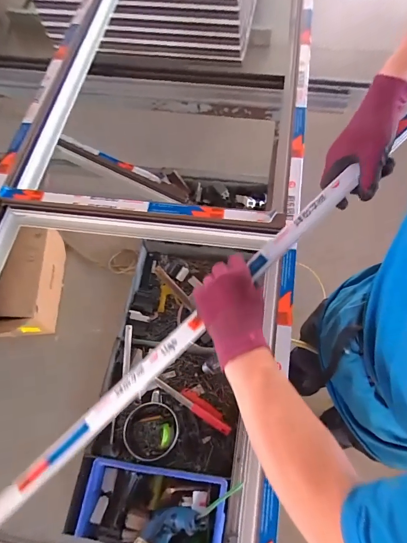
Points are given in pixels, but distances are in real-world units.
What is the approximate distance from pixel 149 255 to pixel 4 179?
505 millimetres

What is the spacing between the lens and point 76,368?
141.9 centimetres

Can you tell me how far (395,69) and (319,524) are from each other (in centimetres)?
54.0

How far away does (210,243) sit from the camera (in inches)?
28.07

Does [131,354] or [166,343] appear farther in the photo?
[131,354]

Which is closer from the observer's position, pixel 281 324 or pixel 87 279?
pixel 281 324

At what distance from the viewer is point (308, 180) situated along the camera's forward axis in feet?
3.88

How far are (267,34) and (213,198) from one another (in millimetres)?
1833

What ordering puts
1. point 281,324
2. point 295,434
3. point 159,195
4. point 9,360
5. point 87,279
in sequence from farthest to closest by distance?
point 87,279 → point 9,360 → point 159,195 → point 281,324 → point 295,434

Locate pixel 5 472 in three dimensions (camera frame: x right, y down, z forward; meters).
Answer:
(-0.756, 0.780, 1.197)

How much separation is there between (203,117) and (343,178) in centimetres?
78.3

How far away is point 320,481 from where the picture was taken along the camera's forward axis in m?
0.30

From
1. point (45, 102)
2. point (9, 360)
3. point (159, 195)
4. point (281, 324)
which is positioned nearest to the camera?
point (281, 324)

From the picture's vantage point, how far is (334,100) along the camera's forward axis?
41.88 inches

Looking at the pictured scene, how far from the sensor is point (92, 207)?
70.6 centimetres

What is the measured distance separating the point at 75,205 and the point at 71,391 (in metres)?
0.97

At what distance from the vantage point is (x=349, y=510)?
25.6 cm

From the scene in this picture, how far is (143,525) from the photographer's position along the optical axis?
73.7 centimetres

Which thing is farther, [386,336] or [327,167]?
[327,167]

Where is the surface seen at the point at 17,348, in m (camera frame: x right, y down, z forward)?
(-0.807, 0.353, 1.437)

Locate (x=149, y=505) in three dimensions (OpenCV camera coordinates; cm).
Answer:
(-14.0, 61.9, 79.1)

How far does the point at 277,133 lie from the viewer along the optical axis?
113.2 centimetres

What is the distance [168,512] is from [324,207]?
0.74 meters
